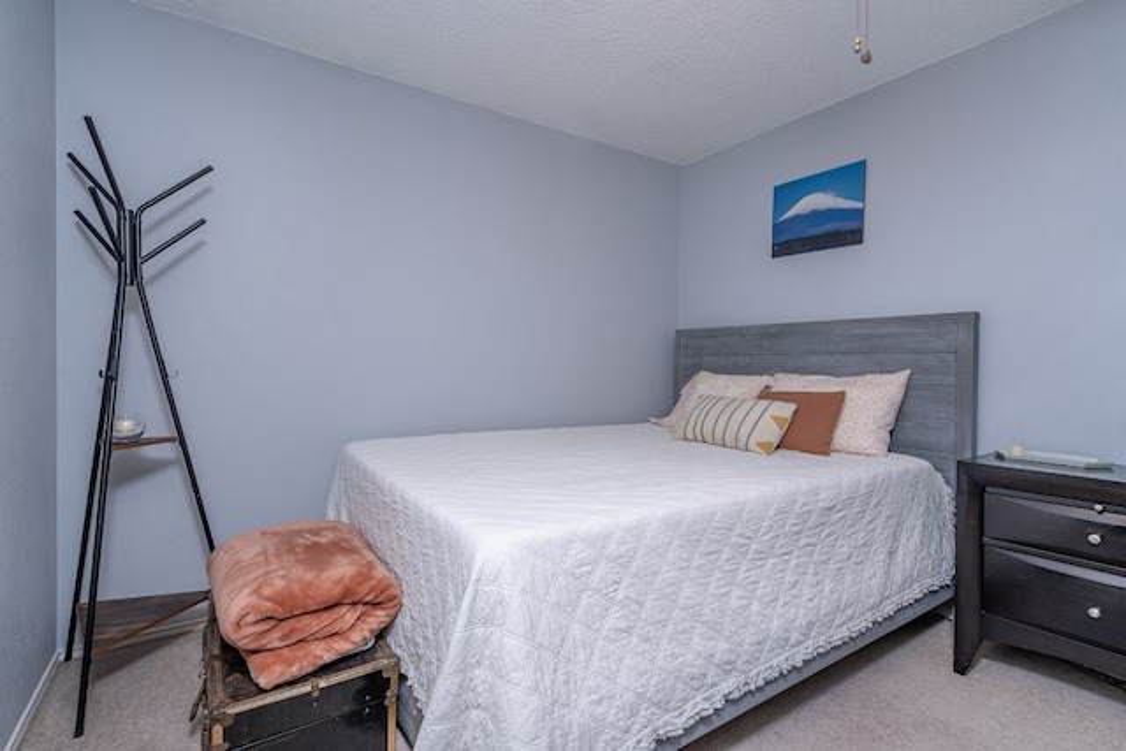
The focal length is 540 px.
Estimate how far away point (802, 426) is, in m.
2.36
